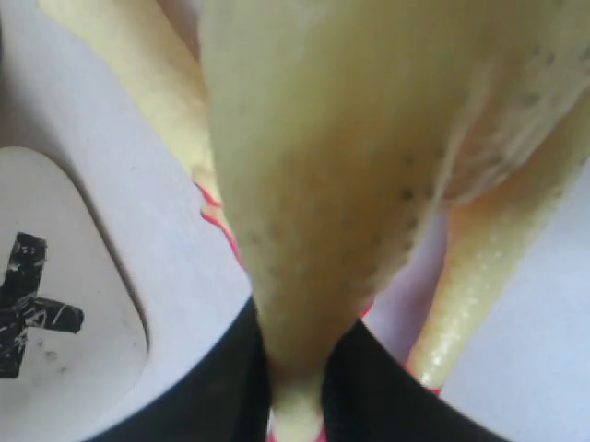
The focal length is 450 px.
Query: what depth is the spot at 497,383 at
A rough figure will do. Write numbers in words.
Result: fifteen centimetres
Query: what depth is the spot at 267,308 at
A rough figure will do. Write numbers in words.
Result: eight centimetres
Query: what depth is the spot at 38,201 at
A rough figure will do. Write numbers in words.
Result: twenty-three centimetres
Query: what depth is the spot at 192,281 at
A rough figure will do. Write numbers in words.
Result: twenty-three centimetres
Query: what depth is the spot at 548,349 at
A rough figure will do. Write numbers in words.
Result: fourteen centimetres
